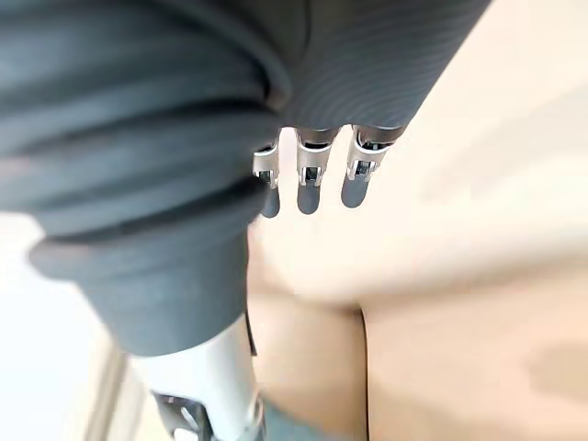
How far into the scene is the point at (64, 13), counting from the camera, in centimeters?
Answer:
3.1 cm
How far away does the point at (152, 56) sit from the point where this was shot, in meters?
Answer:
0.037 m
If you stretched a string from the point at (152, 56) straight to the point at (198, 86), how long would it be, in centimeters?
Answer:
0.7 cm
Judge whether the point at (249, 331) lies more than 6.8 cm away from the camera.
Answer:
yes
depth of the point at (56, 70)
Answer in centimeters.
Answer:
3.4 cm
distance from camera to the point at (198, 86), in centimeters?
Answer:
4.2 cm
